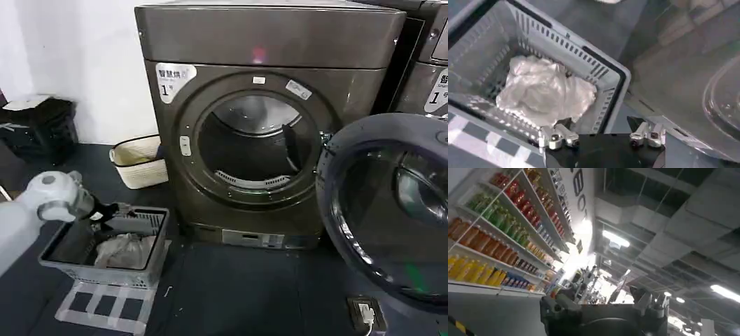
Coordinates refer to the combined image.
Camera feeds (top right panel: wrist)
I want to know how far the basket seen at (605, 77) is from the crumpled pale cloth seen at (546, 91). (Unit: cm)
The distance from the basket seen at (605, 77) to the crumpled pale cloth seen at (546, 91) is 19.0 centimeters.
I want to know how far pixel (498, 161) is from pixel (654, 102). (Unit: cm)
The distance from pixel (498, 161) to pixel (654, 102) is 51.0 centimeters.
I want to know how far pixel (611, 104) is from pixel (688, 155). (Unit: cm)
The distance from pixel (611, 104) to pixel (688, 155) is 51.0 centimeters.
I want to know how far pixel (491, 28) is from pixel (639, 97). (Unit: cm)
The distance from pixel (491, 28) to pixel (639, 97) is 48.3 centimeters.
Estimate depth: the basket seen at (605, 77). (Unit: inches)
In this image, the depth of the basket seen at (605, 77) is roughly 18.2 inches.
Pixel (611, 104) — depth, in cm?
Pixel (611, 104) is at a depth of 39.6 centimeters.
